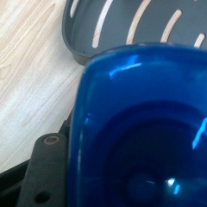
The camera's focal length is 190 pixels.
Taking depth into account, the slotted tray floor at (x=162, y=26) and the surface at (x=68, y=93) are 140 millimetres apart.
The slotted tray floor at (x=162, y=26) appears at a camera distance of 224 millimetres.
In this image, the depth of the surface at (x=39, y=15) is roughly 234 millimetres.
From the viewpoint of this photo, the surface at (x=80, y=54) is 190 millimetres away.
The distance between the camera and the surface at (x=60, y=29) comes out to 231 millimetres.
